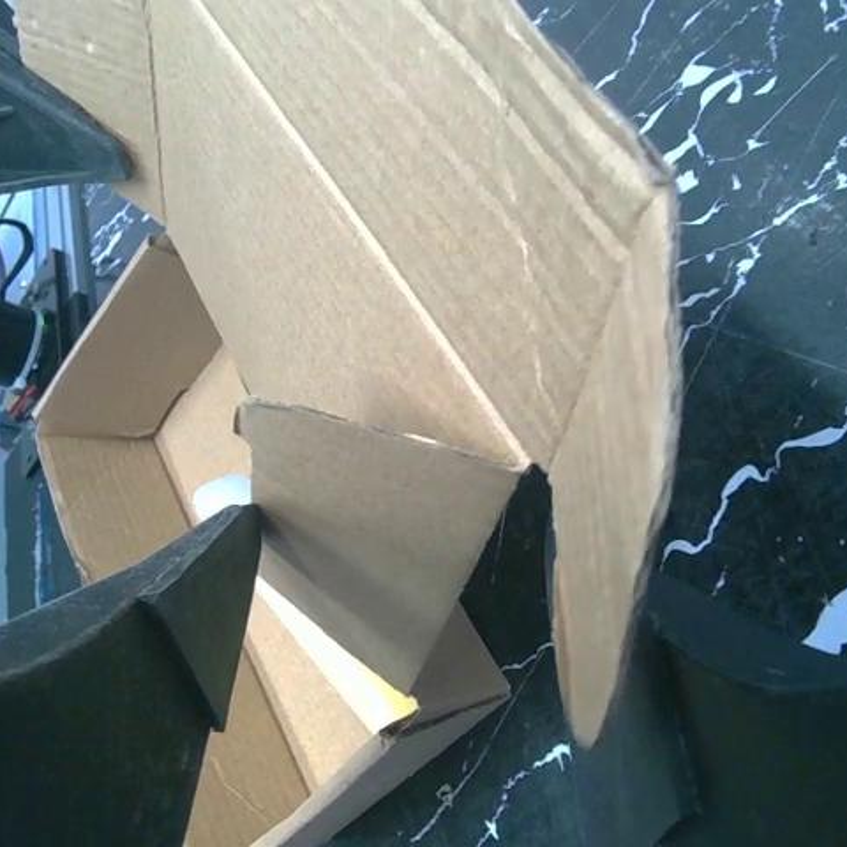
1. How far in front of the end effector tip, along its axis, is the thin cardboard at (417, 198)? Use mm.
16
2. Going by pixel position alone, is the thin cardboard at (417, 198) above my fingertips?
yes
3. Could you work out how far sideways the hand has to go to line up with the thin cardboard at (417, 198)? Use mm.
right by 5
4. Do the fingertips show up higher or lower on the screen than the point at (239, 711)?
higher
